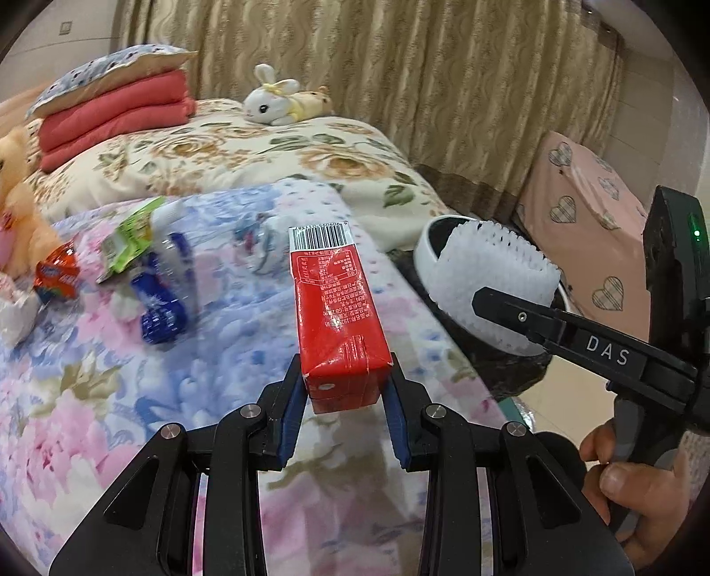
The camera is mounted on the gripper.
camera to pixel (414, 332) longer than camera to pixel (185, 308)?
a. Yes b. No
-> a.
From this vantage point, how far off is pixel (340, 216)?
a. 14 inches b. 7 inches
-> a.
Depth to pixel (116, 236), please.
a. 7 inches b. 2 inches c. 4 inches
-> a.
